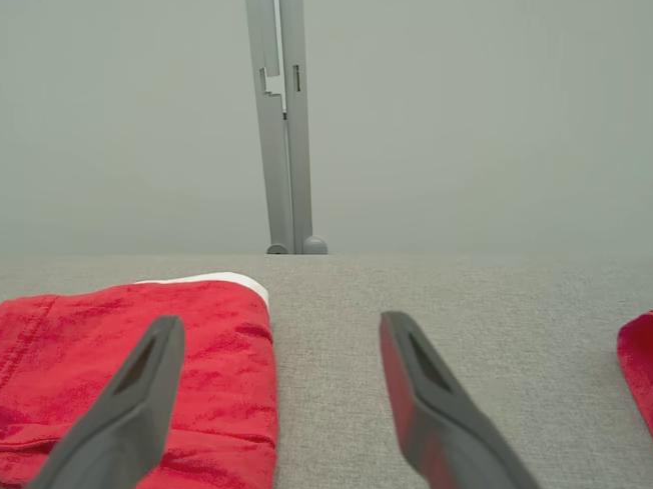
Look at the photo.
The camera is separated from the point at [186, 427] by 8.9 inches.
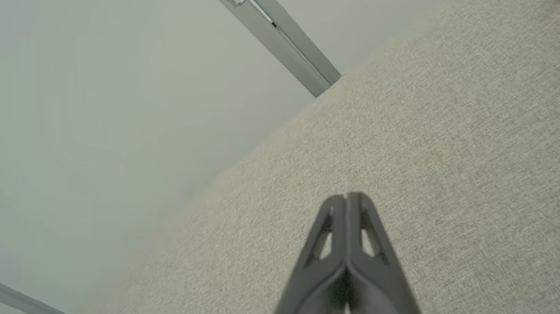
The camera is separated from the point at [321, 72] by 32.0 inches.
